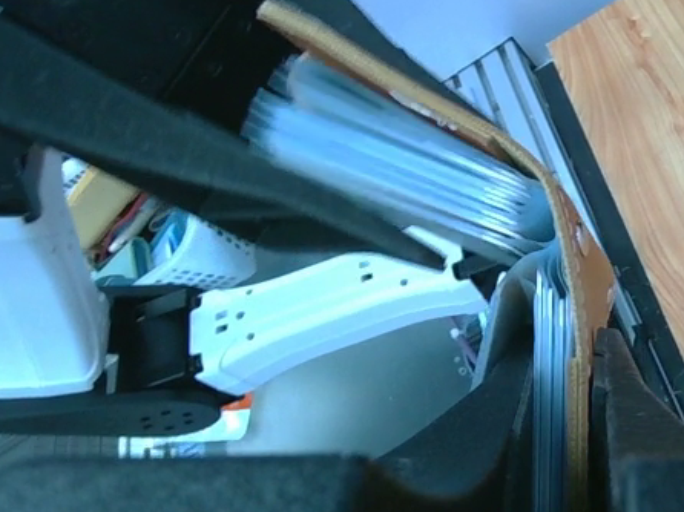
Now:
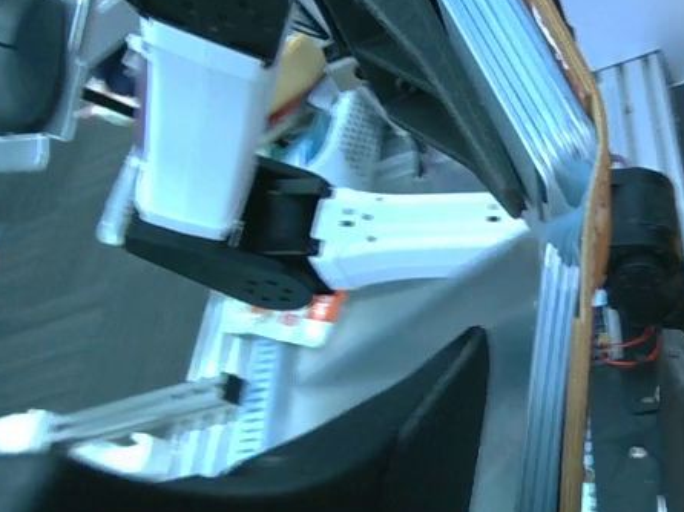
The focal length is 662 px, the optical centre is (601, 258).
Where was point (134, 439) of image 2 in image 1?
out of view
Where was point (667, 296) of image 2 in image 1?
hidden
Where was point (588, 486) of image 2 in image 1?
hidden
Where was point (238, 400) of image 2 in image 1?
out of view
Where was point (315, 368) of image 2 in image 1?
hidden
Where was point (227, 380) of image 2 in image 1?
hidden
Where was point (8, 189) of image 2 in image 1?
out of view
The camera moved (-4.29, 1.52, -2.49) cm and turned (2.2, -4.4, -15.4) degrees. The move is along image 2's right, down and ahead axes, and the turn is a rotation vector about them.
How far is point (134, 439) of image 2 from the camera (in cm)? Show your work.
Same point in image 1: out of view, so can't triangulate
Depth by eye ≈ 71.8 cm
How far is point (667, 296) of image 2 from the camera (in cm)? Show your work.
Same point in image 1: hidden, so can't triangulate
Depth by eye ≈ 51.4 cm
